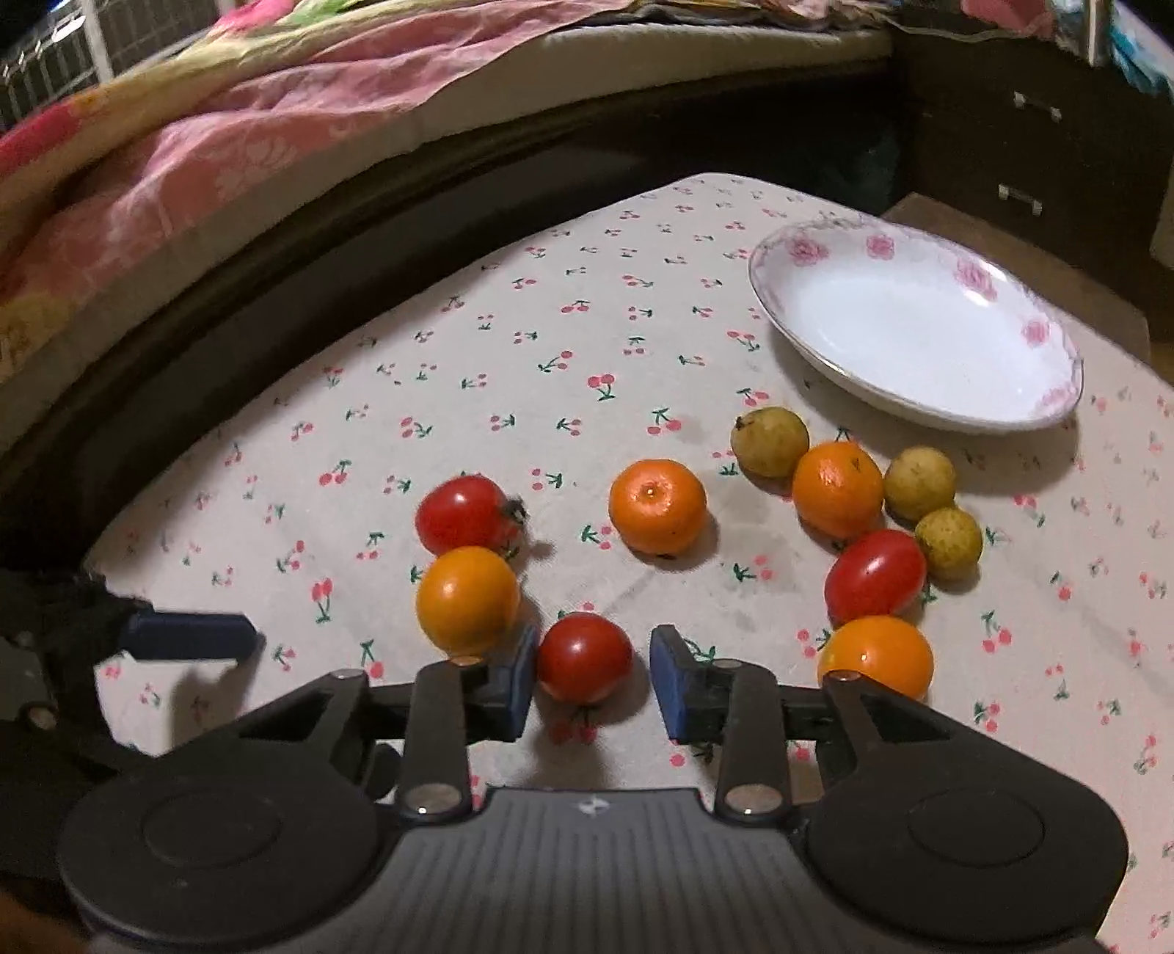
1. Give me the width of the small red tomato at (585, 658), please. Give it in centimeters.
2.4 centimeters
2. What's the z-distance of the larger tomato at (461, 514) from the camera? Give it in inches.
7.2 inches
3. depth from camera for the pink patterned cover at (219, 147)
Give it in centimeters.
18.6 centimeters
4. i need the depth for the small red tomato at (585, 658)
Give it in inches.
5.2 inches
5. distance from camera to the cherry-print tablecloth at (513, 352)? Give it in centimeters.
27.4 centimeters
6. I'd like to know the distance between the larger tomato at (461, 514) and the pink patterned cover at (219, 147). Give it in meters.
0.241 meters
